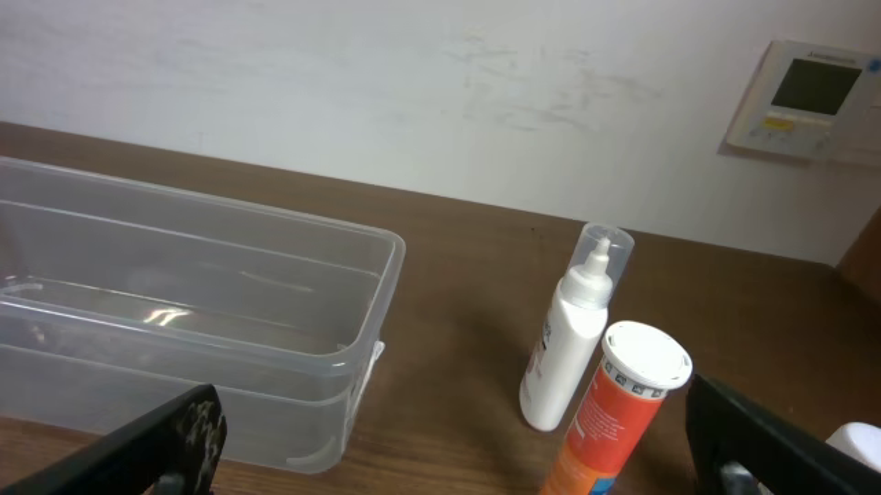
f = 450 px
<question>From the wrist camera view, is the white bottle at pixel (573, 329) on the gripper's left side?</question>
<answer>no</answer>
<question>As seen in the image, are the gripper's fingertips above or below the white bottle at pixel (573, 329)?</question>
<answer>below</answer>
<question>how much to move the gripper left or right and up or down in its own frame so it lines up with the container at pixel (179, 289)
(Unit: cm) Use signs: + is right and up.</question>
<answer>-20.4, -10.5</answer>
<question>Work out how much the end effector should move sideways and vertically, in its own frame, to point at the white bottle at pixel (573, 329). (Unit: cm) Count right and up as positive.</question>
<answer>7.9, -8.1</answer>
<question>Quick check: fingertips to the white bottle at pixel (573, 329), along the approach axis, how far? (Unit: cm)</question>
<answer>14.6</answer>
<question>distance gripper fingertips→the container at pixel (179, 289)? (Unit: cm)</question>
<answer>32.6</answer>
